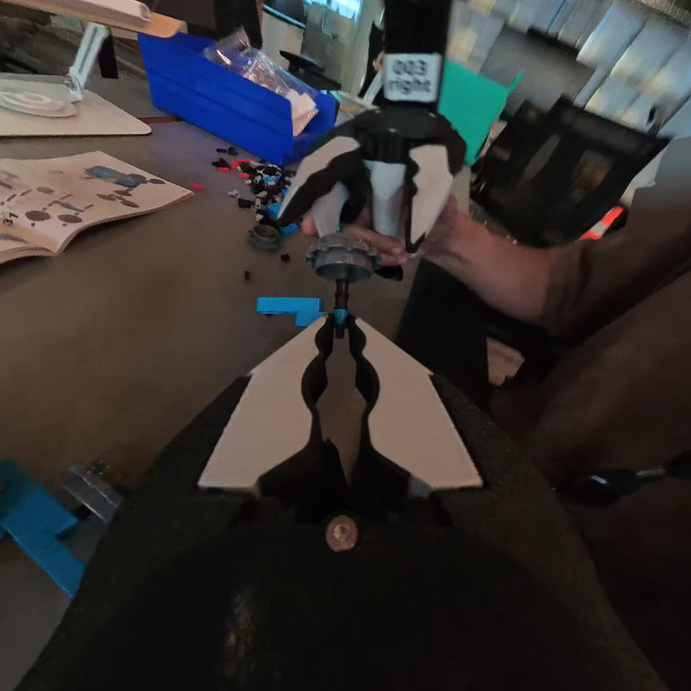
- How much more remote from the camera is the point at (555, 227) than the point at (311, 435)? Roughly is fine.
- about 1078 millimeters
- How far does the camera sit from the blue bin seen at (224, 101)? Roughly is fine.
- about 486 millimeters
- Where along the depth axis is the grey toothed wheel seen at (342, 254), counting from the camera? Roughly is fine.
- about 137 millimeters
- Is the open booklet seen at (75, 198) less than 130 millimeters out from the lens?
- no
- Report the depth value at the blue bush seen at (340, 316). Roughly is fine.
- about 145 millimeters
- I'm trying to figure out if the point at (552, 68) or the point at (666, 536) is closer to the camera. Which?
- the point at (666, 536)
